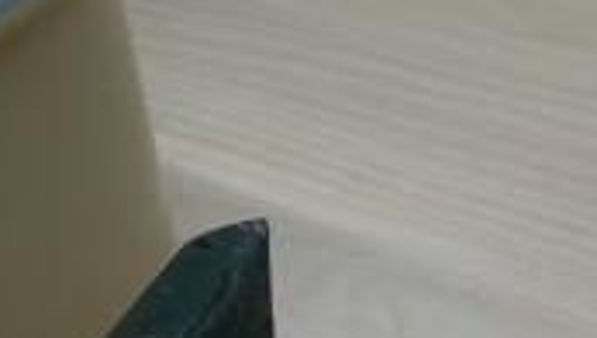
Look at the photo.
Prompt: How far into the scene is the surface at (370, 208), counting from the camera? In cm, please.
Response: Estimated at 25.4 centimetres.

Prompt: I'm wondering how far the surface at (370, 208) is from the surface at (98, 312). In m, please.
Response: Roughly 0.136 metres in a straight line.

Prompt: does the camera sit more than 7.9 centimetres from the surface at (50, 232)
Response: Yes

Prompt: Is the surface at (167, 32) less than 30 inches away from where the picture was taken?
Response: Yes

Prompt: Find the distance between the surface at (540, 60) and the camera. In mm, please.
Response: Roughly 306 millimetres from the viewpoint.

